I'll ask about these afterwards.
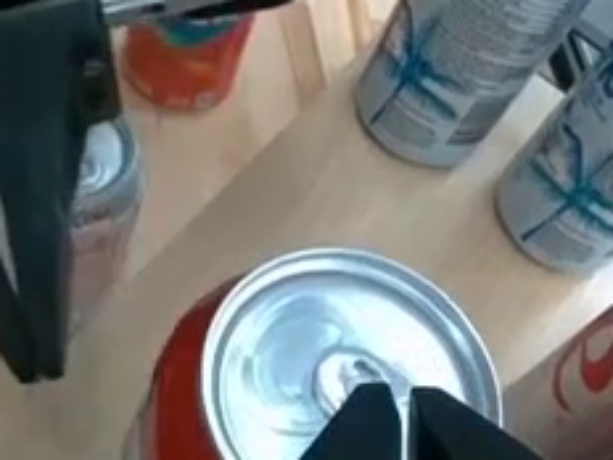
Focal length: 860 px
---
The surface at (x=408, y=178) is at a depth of 13 inches.
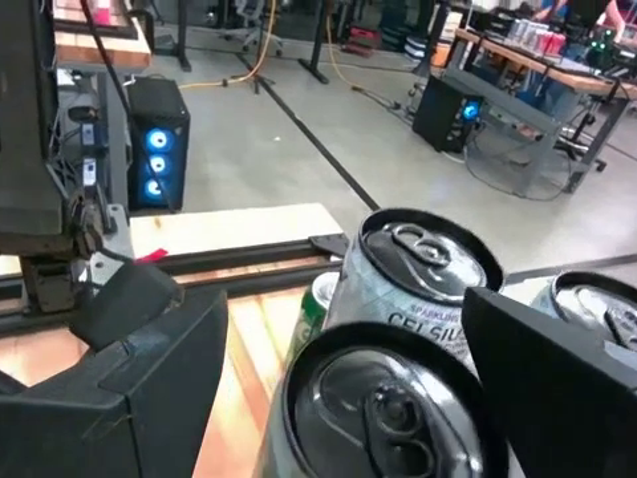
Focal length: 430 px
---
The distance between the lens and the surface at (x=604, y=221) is 112 inches.
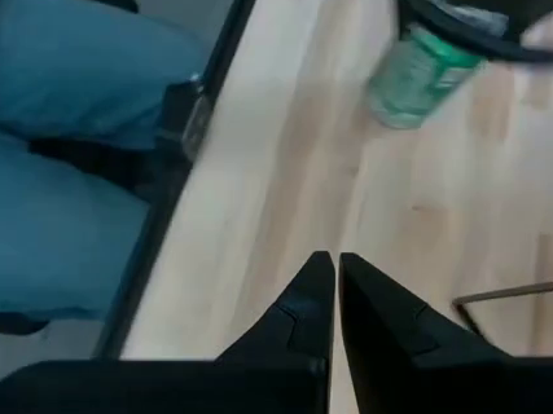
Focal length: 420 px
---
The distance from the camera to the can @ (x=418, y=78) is 12 inches.
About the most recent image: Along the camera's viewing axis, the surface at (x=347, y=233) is 14 inches out.
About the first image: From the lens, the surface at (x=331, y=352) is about 6 inches away.
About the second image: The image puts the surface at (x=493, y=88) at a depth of 123 inches.
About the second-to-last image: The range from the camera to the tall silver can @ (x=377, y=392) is 4 inches.
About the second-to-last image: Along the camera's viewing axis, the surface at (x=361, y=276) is 6 inches out.
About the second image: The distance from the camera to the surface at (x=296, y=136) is 115 inches.
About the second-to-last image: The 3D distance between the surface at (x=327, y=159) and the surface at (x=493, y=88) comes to 55 inches.
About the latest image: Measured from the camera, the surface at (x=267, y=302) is 14 inches away.
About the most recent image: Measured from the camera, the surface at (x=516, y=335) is 14 inches away.
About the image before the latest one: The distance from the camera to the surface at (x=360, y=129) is 129 inches.
